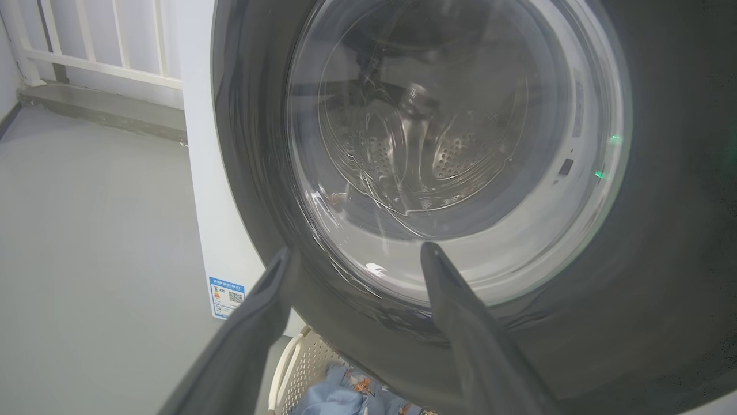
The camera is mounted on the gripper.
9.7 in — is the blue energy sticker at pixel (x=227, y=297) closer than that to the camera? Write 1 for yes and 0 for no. 0
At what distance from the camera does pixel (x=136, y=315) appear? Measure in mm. Its depth is about 554 mm.
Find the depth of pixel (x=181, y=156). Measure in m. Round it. About 1.15 m.
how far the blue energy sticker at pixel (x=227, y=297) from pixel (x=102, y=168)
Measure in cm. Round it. It's about 88 cm.
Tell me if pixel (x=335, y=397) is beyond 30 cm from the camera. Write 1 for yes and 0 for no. 1
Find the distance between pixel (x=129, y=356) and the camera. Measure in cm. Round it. It's roughly 49 cm from the lens.
